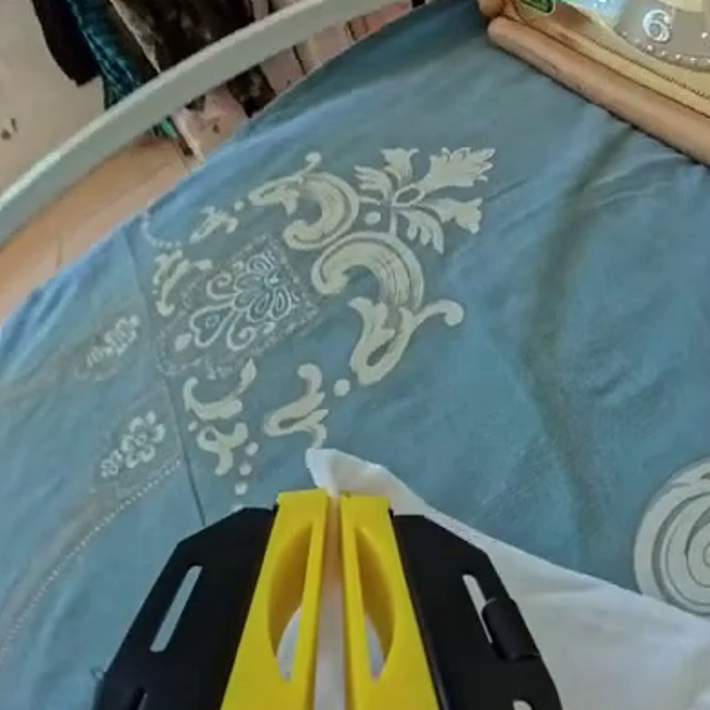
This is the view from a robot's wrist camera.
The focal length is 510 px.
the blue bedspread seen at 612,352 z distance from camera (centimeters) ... 25.8
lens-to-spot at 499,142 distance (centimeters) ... 39.2
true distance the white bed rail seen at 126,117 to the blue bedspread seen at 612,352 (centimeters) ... 45.8
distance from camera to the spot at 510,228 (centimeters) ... 33.2
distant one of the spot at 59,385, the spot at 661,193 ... spot at 59,385
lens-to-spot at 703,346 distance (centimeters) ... 24.3
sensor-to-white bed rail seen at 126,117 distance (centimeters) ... 45.3
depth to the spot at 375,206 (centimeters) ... 39.0
